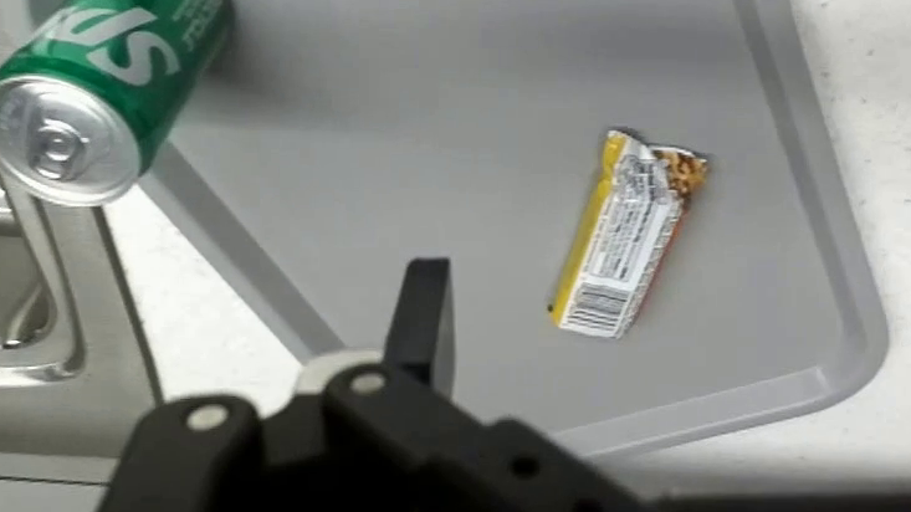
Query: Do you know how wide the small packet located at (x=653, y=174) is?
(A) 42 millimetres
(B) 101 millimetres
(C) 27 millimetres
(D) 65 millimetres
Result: A
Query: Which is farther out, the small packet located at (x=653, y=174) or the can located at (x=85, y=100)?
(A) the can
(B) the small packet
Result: B
